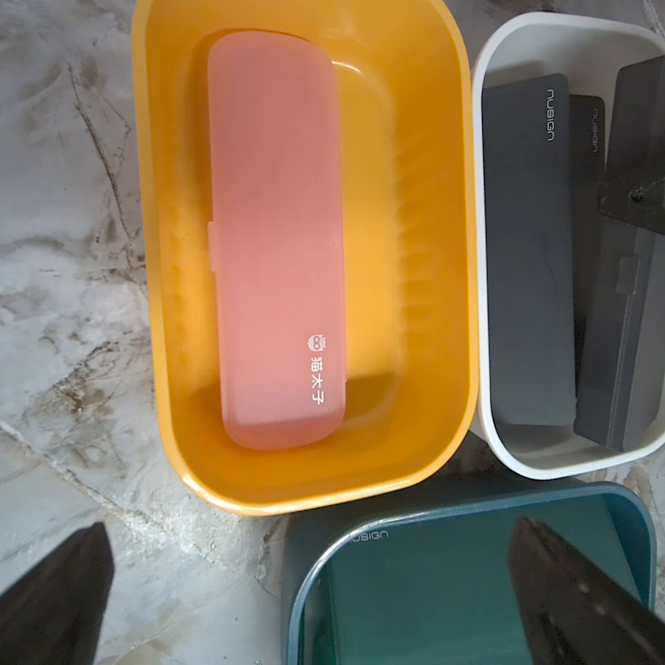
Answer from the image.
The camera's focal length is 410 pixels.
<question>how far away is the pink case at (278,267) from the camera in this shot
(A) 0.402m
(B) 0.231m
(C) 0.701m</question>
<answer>(B)</answer>
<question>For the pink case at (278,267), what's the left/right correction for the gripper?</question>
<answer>0.018m left</answer>
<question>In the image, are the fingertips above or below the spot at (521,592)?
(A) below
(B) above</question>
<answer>(B)</answer>
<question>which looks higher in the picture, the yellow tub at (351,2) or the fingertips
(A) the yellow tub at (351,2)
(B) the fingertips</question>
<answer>(A)</answer>
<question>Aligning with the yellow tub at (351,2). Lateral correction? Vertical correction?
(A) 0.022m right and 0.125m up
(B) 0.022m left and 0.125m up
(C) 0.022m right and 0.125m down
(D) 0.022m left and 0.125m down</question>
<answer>(A)</answer>
